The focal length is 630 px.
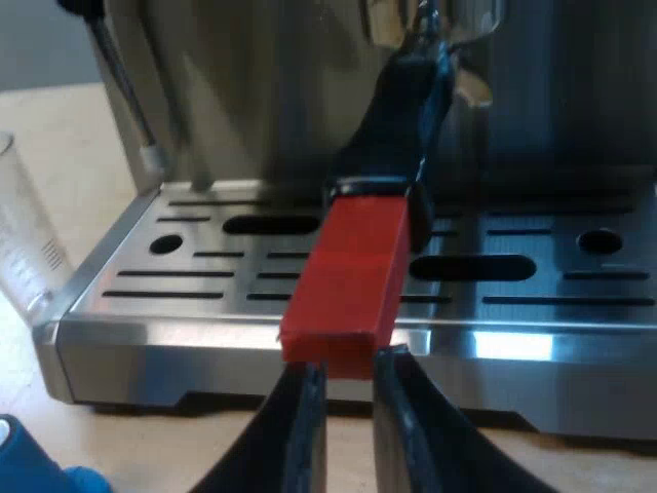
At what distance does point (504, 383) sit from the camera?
0.841ft

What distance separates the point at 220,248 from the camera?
0.34 metres

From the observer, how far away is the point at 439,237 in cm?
31.1

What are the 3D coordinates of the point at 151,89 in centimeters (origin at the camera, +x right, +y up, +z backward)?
(-10.5, 9.5, -35.7)

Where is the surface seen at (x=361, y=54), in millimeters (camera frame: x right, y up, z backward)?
(12, 103, -319)

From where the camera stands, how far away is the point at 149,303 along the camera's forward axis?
310 millimetres

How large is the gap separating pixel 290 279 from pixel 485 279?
93mm

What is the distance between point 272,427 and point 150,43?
0.31m

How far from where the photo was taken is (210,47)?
33.6 cm

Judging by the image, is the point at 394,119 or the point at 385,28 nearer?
the point at 394,119

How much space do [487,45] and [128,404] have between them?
0.25m

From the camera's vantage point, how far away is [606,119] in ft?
1.02

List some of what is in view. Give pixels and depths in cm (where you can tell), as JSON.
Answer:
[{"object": "measuring glass", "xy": [20, 240]}, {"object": "steam wand", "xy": [123, 92], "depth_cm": 34.9}, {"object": "espresso machine", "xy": [205, 82], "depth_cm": 34.9}, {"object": "blue tamper", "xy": [31, 461], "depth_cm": 24.8}, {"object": "drip tray", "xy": [194, 281], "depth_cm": 31.8}]

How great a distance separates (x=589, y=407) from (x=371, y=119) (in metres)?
0.15

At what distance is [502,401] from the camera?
261 millimetres

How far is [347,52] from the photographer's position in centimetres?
32.0

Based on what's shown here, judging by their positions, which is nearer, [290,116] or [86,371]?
[86,371]

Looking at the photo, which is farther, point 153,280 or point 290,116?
point 290,116
